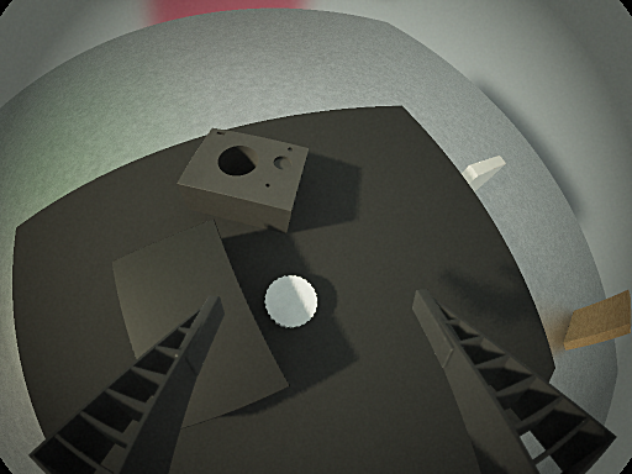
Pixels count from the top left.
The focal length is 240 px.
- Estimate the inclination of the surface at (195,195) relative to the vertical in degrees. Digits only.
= 0
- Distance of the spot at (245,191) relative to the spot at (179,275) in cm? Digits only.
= 11.2
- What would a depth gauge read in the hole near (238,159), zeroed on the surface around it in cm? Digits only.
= 5.2
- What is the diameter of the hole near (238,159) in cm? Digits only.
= 5.0
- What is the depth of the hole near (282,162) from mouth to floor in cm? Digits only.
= 0.5
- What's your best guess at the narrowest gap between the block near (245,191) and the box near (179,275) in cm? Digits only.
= 2.8
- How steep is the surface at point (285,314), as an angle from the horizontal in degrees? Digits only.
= 0
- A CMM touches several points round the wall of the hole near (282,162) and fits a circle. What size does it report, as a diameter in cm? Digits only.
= 2.2
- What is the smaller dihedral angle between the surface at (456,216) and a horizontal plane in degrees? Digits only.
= 0
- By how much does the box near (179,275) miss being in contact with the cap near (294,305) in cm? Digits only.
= 1.5
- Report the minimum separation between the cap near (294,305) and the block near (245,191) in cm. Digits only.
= 5.8
